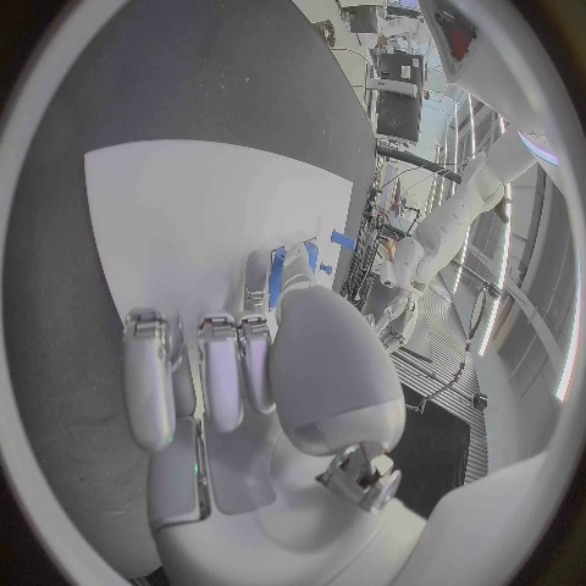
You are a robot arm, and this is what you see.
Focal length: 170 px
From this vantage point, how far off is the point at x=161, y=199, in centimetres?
Somewhere near 6.6 centimetres.
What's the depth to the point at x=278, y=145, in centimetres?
Estimated at 12.2 centimetres.
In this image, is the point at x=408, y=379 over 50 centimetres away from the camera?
yes
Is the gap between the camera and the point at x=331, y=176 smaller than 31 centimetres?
yes
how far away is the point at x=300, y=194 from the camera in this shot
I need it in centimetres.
Its depth is about 16.9 centimetres.
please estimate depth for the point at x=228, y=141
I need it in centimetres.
Close to 8.5 centimetres.
